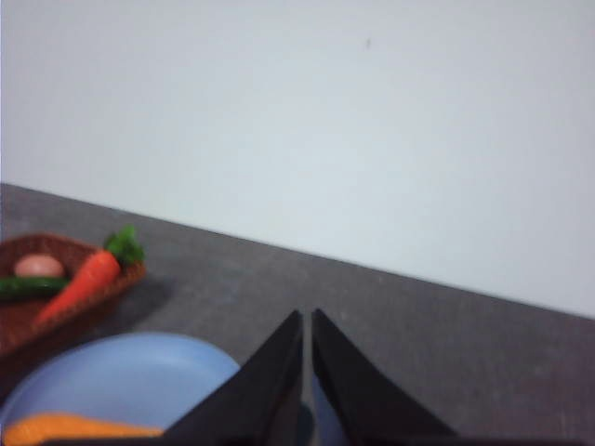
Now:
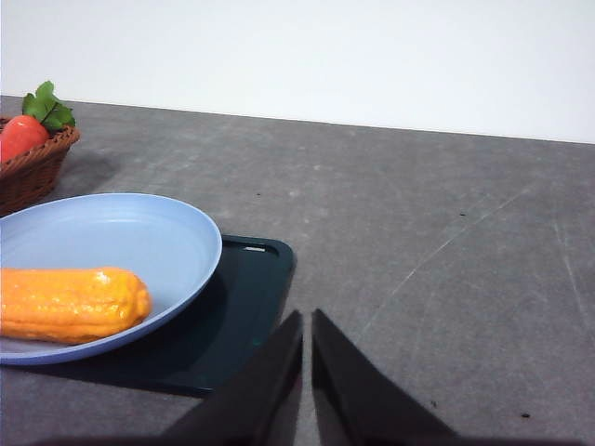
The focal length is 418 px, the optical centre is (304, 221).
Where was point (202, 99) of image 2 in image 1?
[249, 229]
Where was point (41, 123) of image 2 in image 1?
[117, 259]
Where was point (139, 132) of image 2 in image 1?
[192, 256]
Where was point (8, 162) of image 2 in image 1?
[87, 300]
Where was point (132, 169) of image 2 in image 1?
[181, 299]
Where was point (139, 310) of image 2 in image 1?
out of view
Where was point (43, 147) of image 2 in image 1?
[115, 284]
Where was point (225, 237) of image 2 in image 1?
hidden
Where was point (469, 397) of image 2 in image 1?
out of view
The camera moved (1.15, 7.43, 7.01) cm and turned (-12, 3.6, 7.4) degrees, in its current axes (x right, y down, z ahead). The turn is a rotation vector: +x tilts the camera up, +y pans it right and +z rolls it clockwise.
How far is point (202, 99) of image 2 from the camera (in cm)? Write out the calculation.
Match in image 1: (249, 229)
Lens distortion: small
Corrected for the turn = (249, 229) rotated by (12, -3.6, -7.4) degrees = (217, 149)
Shift in y = 149 - 99 = 50 px
Pixels from centre = 149 - 221 = -72 px
Depth = (focal length × move down - pixels from centre × move ahead) / shift = (418 × 7.43 - (-72) × 7.01) / 50 = (3105.74 - (-504.72)) / 50 = 3610.46 / 50 = 72.2 cm
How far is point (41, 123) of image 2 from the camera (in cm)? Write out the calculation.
Match in image 1: (117, 259)
Lens distortion: small
Corrected for the turn = (117, 259) rotated by (12, -3.6, -7.4) degrees = (86, 197)
Shift in y = 197 - 123 = 74 px
Pixels from centre = 197 - 221 = -24 px
Depth = (focal length × move down - pixels from centre × move ahead) / shift = (418 × 7.43 - (-24) × 7.01) / 74 = (3105.74 - (-168.24)) / 74 = 3273.98 / 74 = 44.2 cm
